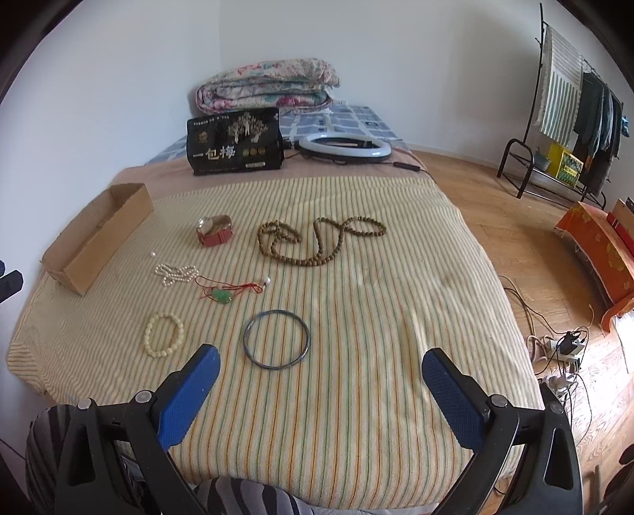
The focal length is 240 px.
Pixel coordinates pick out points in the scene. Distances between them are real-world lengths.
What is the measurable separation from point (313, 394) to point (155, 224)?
41.9 centimetres

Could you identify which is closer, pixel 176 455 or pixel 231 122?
pixel 176 455

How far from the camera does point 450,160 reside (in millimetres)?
1560

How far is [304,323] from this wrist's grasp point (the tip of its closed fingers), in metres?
0.131

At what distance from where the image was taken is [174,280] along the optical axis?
296mm

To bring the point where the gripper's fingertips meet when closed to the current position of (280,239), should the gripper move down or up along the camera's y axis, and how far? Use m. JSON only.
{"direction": "up", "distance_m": 0.088}

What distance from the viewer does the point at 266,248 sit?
0.335 m

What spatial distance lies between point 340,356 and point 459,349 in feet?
0.447

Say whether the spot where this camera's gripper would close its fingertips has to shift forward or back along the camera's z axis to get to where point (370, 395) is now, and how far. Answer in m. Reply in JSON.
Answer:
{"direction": "forward", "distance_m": 0.076}

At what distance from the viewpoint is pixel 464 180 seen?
131.7 centimetres

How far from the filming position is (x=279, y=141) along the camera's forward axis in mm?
493

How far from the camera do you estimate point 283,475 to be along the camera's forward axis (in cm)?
15.5

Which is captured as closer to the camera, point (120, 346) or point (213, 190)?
point (120, 346)

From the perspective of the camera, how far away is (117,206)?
1.436 ft

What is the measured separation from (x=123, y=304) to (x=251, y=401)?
0.242m

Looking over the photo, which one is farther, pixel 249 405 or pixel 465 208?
pixel 465 208

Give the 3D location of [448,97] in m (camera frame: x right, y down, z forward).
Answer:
(0.960, -1.313, 1.250)

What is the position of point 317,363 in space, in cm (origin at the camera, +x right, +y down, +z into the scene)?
(-0.1, 8.7, 22.9)

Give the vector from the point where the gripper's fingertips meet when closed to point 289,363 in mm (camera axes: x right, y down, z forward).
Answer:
(-31, 51, 100)

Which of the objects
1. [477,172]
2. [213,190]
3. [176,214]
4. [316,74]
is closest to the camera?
[176,214]

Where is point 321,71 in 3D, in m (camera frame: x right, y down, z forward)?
(0.011, -0.979, 0.870)

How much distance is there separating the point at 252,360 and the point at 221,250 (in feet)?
0.592

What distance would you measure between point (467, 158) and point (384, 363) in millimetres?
2093

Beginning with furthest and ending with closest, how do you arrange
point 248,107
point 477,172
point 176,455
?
1. point 477,172
2. point 248,107
3. point 176,455

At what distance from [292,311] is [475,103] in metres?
2.071

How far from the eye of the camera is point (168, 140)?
85.7 cm

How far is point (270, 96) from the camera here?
0.993 m
